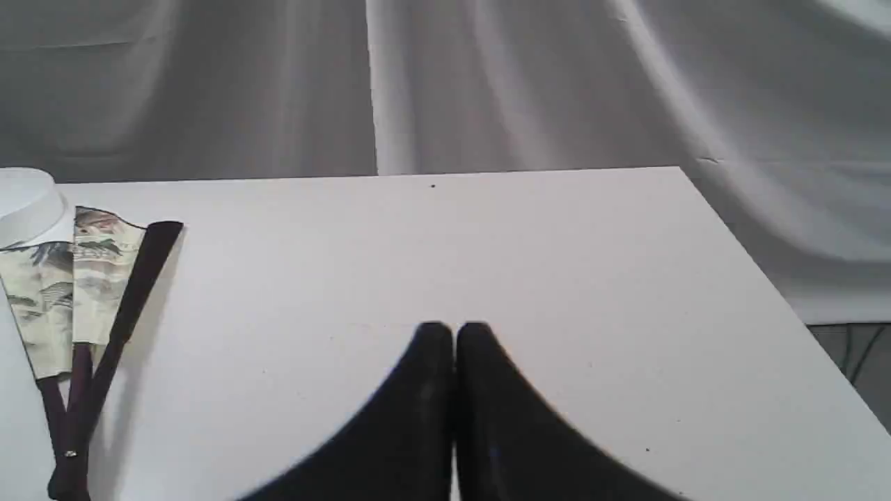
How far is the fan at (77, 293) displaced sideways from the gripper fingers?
left by 267 mm
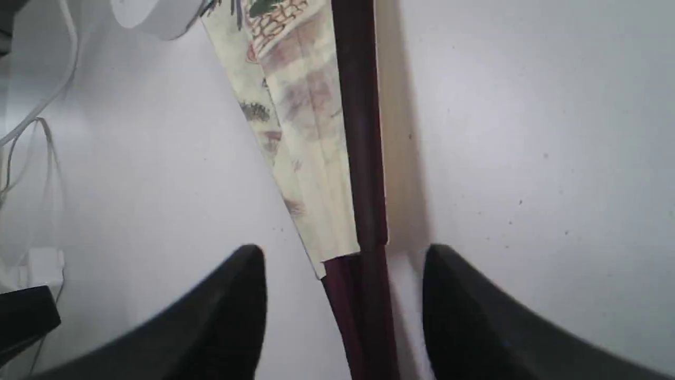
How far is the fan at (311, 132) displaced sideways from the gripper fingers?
left by 13 mm
